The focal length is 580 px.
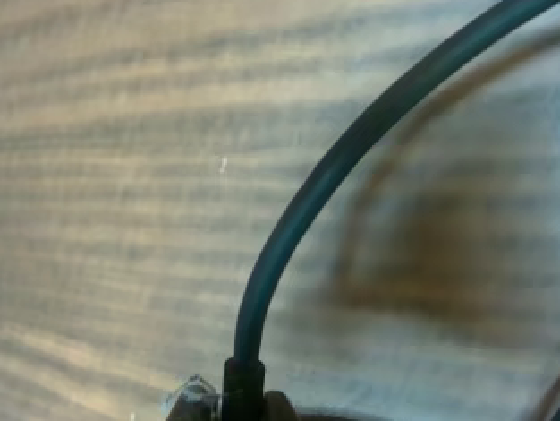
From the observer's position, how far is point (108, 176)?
0.150 m

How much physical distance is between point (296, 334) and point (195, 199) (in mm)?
40

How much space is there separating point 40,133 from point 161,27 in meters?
0.046

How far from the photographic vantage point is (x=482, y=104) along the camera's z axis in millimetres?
120

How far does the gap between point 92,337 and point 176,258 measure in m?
0.034

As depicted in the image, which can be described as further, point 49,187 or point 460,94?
point 49,187

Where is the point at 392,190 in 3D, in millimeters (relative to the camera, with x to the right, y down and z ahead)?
(24, -4, 126)

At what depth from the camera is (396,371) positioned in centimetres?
12.7

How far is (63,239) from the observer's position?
0.510ft

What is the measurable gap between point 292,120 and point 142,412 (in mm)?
84

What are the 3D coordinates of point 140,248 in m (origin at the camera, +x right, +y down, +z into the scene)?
(-0.036, 0.010, 0.147)

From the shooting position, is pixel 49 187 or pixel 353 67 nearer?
pixel 353 67

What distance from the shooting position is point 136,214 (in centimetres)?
14.7

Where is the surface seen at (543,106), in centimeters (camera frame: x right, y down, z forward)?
(5.2, -2.0, 11.6)

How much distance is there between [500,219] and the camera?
0.119m

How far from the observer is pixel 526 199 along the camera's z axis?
0.386 feet

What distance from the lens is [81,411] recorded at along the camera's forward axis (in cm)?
15.5

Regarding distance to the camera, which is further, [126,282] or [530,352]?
[126,282]

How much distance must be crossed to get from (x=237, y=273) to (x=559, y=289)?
6.9 centimetres

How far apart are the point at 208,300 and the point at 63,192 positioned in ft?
0.167

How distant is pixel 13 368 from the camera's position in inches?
6.40
